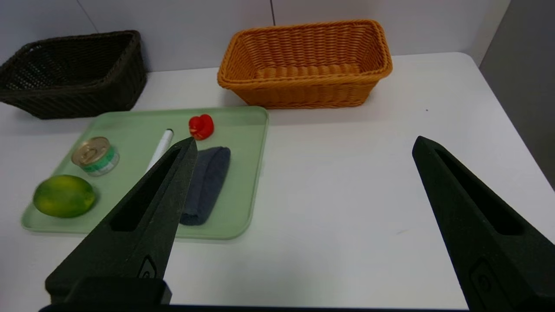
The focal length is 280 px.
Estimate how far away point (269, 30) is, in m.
0.562
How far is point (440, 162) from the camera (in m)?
0.097
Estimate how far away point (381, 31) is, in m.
0.489
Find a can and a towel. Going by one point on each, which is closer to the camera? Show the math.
Can: at (95, 156), depth ≈ 46.2 cm
Towel: at (213, 158), depth ≈ 41.0 cm
Compare the depths: 41.0 < 46.2
Closer: towel
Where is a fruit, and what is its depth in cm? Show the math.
Position in the image: (64, 196)
Edge pixels: (64, 175), (64, 217)
Size in pixels = 217 - 175 = 42 px
Actual size ≈ 6.2 cm
Distance = focal length × actual size / size in pixels = 280 × 6.2 / 42 = 41.3 cm
